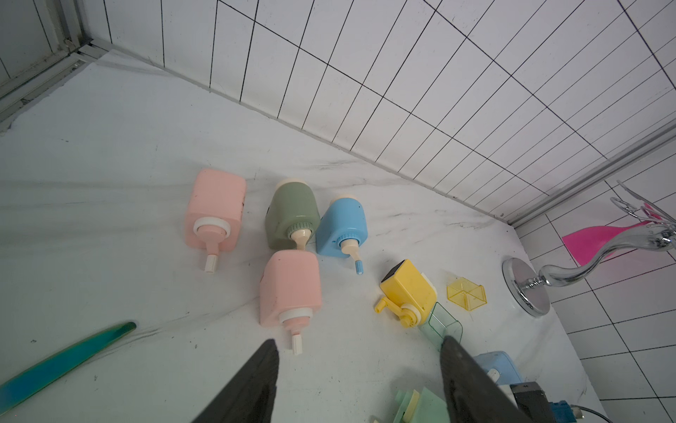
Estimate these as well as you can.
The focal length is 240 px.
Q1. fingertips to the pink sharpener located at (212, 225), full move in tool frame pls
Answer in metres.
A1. left by 0.145 m, down by 0.036 m and forward by 0.156 m

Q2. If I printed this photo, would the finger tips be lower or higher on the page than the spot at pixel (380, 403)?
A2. higher

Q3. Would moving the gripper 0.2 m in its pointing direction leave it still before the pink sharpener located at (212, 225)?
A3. no

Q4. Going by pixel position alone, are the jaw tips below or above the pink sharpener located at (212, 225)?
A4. below

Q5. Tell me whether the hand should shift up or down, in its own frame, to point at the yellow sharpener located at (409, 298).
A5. down

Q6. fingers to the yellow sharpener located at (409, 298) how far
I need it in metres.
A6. 0.301 m

